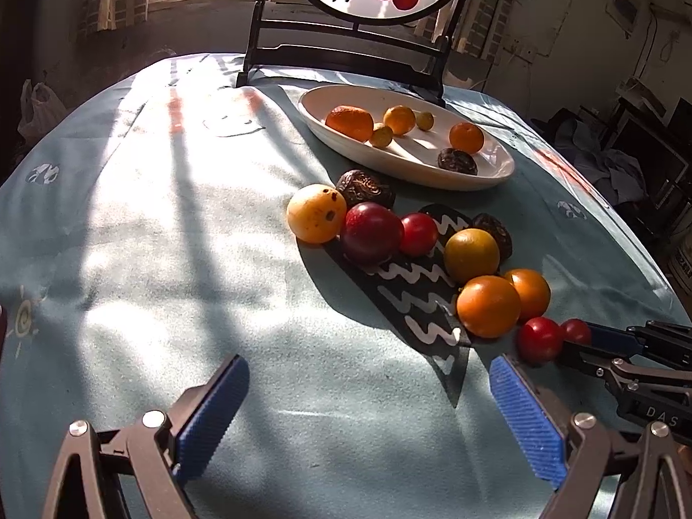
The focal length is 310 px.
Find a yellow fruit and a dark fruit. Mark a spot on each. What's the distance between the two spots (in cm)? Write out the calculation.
Yellow fruit: pixel (317, 208), depth ≈ 18.1 cm
Dark fruit: pixel (372, 232), depth ≈ 17.9 cm
Difference in the image plane ≈ 3.7 cm
Depth difference = 18.1 − 17.9 = 0.2 cm
Straight-line distance = √(difference in the image plane² + depth difference²) = √(3.7² + 0.2²) = 3.7 cm
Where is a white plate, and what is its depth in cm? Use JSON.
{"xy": [422, 167], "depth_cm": 23.1}
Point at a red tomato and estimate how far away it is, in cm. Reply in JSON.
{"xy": [541, 336], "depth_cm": 16.3}
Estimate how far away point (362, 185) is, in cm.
21.8
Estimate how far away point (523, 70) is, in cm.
103.4
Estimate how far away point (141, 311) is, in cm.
13.3
